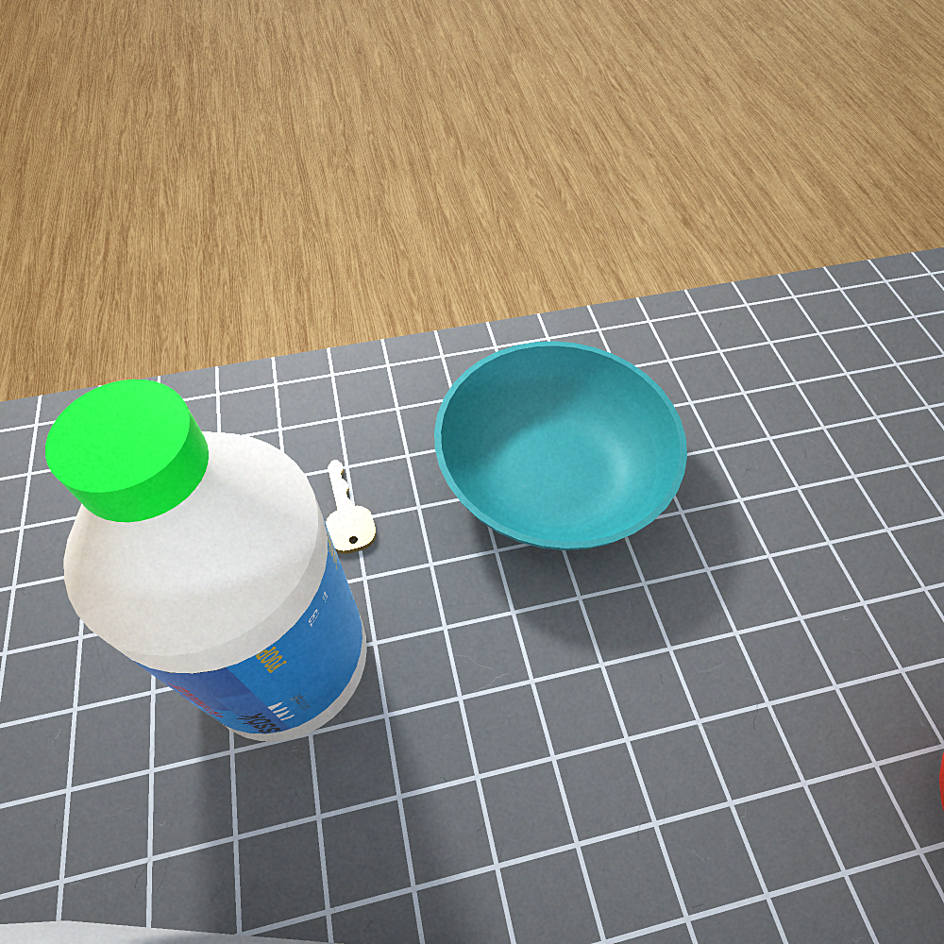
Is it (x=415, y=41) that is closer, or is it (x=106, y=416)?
(x=106, y=416)

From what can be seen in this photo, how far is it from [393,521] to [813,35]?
8.909 feet

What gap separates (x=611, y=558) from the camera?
30.3cm

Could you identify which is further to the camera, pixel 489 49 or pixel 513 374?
pixel 489 49

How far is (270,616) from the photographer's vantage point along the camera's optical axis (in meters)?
0.17

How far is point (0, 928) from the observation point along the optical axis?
0.607 ft

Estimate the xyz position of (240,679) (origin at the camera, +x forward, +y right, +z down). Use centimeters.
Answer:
(19.3, -6.6, 5.9)

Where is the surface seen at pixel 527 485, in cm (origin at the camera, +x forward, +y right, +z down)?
(31.8, 2.6, 0.6)

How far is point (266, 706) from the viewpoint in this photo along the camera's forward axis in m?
0.22

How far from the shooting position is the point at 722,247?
1686mm

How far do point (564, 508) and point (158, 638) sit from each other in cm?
19.0

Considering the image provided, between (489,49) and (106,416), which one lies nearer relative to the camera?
(106,416)

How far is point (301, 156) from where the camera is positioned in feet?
6.16

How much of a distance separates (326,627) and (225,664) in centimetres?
3.7

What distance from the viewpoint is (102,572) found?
16.2 cm

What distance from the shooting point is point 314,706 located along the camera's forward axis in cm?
24.2

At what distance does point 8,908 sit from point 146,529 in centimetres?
17.8
